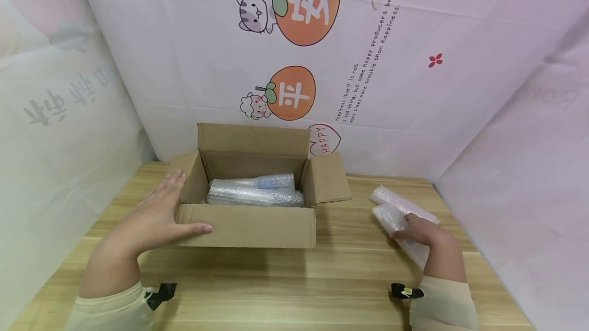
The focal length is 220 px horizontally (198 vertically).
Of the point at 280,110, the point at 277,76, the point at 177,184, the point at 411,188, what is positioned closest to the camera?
the point at 177,184

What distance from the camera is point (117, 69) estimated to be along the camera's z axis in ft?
1.751

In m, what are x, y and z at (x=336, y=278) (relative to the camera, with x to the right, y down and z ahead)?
(0.107, 0.287, 0.496)

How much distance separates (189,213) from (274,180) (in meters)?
0.224

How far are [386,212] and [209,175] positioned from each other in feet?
1.624

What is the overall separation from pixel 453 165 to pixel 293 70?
631 mm

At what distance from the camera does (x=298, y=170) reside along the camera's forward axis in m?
0.577

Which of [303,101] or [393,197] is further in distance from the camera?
[393,197]

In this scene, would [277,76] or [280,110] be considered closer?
[277,76]

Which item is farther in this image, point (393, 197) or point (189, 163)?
point (393, 197)

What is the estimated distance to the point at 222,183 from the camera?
1.635 feet

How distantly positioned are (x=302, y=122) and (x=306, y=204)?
261mm

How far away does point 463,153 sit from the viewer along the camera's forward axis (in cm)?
70.7

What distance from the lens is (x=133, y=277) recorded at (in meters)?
0.319

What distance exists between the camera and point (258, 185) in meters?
0.556

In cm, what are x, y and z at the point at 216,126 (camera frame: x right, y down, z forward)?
(-16.2, -9.6, 49.2)

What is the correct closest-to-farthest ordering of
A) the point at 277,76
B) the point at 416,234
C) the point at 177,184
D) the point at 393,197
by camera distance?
the point at 177,184, the point at 416,234, the point at 277,76, the point at 393,197

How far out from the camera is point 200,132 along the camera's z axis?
49.4cm

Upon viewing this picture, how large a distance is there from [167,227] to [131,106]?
451mm

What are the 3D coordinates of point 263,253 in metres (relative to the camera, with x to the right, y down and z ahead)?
(-0.060, 0.236, 0.525)

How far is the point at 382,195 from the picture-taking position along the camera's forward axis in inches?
26.85

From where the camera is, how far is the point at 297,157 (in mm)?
547

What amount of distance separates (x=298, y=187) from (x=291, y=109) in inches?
9.51
